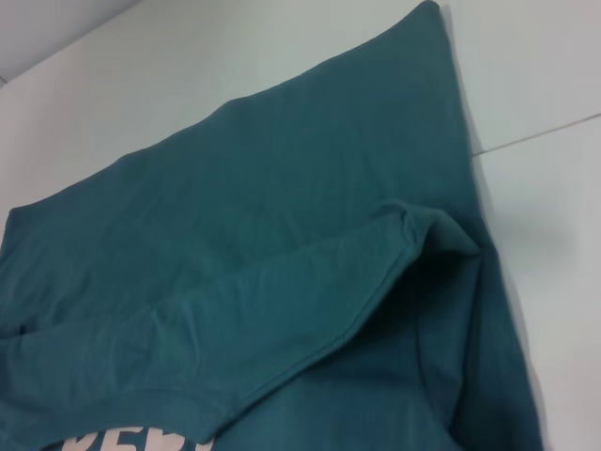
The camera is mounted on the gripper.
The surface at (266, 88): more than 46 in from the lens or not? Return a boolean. false
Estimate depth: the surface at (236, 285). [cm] 39.6 cm.
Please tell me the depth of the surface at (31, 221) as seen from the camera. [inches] Roughly 25.6 in from the viewpoint.
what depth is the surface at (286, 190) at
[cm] Roughly 43.1 cm from the viewpoint.
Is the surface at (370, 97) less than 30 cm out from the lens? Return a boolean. false
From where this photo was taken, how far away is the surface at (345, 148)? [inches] Depth: 16.7 in.
